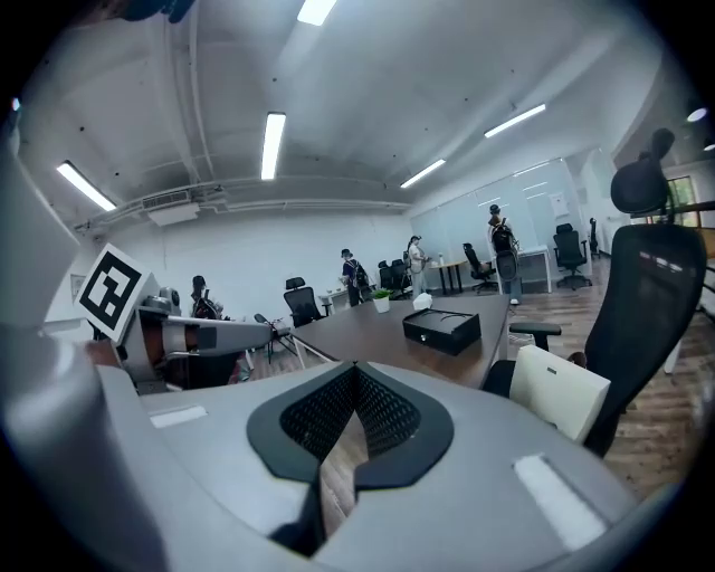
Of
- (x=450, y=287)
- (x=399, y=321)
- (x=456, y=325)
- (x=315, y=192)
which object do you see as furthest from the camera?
(x=450, y=287)

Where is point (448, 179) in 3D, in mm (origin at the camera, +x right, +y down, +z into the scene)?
(2392, -2682, 3774)

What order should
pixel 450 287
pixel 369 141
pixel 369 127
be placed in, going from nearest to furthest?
pixel 369 127 → pixel 369 141 → pixel 450 287

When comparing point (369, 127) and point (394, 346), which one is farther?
point (369, 127)

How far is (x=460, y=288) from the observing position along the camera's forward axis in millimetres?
3846

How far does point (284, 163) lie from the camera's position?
2.985 meters

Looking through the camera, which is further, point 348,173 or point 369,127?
point 348,173

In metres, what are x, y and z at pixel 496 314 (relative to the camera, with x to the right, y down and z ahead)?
(0.561, 0.140, 0.565)

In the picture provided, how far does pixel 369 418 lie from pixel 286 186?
4.053m

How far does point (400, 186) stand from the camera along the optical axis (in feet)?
12.472

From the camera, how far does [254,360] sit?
8.301 feet

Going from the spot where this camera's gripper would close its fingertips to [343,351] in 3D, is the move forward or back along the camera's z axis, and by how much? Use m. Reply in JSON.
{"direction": "forward", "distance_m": 0.548}

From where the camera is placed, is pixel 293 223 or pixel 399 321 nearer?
pixel 399 321

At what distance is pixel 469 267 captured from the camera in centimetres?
375.3

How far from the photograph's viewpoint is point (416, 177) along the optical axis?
11.115ft

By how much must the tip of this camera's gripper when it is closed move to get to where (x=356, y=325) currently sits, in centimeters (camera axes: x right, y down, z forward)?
(-0.2, 21.2, 85.0)

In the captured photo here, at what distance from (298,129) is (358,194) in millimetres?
2164

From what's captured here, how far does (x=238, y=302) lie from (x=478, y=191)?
227.95 inches

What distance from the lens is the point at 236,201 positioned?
2.624 m

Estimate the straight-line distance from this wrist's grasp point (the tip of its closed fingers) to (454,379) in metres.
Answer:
0.369

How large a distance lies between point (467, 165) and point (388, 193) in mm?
2298

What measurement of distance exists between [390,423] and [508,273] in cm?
315.2

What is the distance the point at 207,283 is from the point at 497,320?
13.171 ft

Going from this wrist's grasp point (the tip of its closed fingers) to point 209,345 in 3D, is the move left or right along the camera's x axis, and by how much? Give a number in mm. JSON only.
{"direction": "left", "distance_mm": 117}

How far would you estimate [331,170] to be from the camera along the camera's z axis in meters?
3.623

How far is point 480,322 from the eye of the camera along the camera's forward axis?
0.554m

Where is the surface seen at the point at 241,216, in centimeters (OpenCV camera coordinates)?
(-250.3, -137.2, 306.4)
